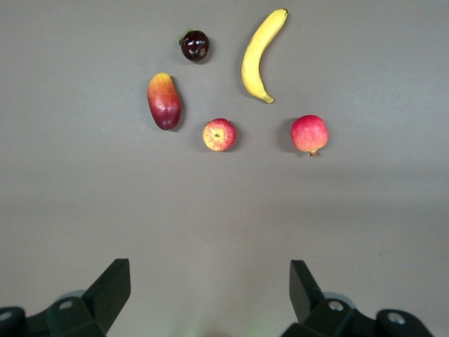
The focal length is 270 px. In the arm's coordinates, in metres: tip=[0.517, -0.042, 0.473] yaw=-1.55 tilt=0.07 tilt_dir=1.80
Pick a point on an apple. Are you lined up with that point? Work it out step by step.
Apple: pixel (219, 133)
Where the gripper would land: (236, 177)
Error right in the picture ≈ -0.032 m
Error up in the picture ≈ 0.101 m
Picture right, in the arm's axes = (cos(yaw), sin(yaw)) = (cos(-1.55), sin(-1.55)) = (0.021, -1.000)
Picture up, in the arm's axes = (-sin(yaw), cos(yaw)) = (1.000, 0.021)
Move = error right × picture right + error up × picture up = -0.032 × (0.021, -1.000) + 0.101 × (1.000, 0.021) = (0.100, 0.034) m
Goal = tip + move = (0.517, -0.042) + (0.100, 0.034) = (0.617, -0.008) m
Length of the move = √(0.100² + 0.034²) = 0.106 m
Lined up (within 0.02 m)? 0.106 ≥ 0.02, so no
